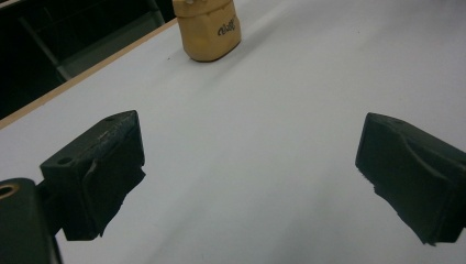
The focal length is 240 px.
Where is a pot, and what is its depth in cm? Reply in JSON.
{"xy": [209, 30], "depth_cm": 29.2}
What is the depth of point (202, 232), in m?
0.15
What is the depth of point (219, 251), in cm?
14.1
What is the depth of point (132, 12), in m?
1.70
